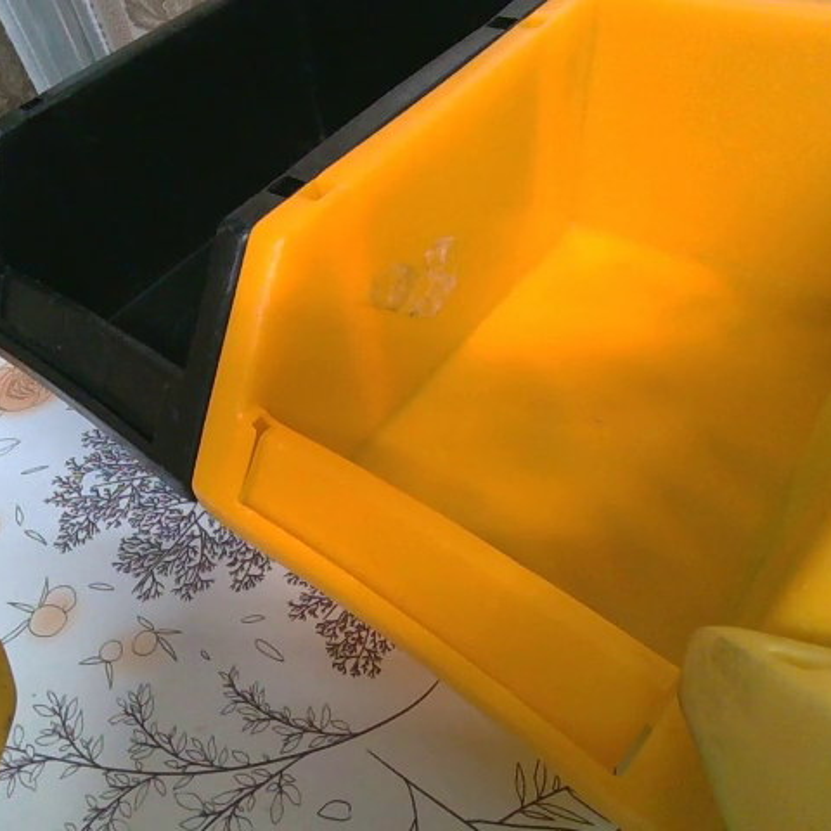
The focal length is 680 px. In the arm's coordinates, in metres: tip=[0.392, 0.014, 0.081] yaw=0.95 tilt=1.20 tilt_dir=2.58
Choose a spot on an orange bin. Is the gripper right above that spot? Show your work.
Orange bin: at (546, 399)
Spot straight below the gripper: (394, 788)
Offset right in the image ≈ 0.052 m
Offset up in the image ≈ 0.100 m
Image right, in the arm's axes = (cos(yaw), sin(yaw)) = (cos(0.95), sin(0.95)) = (0.582, 0.813)
Image up, in the arm's axes = (-sin(yaw), cos(yaw)) = (-0.813, 0.582)
Move = offset right · image right + offset up · image up = 0.052 · (0.582, 0.813) + 0.100 · (-0.813, 0.582) = (-0.051, 0.100) m
Target = tip + move = (0.392, 0.014) + (-0.051, 0.100) = (0.341, 0.114) m
Length of the move = √((-0.051)² + 0.100²) = 0.112 m
Lined up (within 0.02 m)? 0.112 ≥ 0.02, so no
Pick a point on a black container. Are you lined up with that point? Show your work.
Black container: at (127, 182)
Spot straight below the gripper: (394, 788)
Offset right in the image ≈ -0.078 m
Offset up in the image ≈ 0.186 m
Image right, in the arm's axes = (cos(yaw), sin(yaw)) = (cos(0.95), sin(0.95)) = (0.582, 0.813)
Image up, in the arm's axes = (-sin(yaw), cos(yaw)) = (-0.813, 0.582)
Move = offset right · image right + offset up · image up = -0.078 · (0.582, 0.813) + 0.186 · (-0.813, 0.582) = (-0.197, 0.045) m
Target = tip + move = (0.392, 0.014) + (-0.197, 0.045) = (0.195, 0.059) m
Length of the move = √((-0.197)² + 0.045²) = 0.202 m
Lined up (within 0.02 m)? 0.202 ≥ 0.02, so no
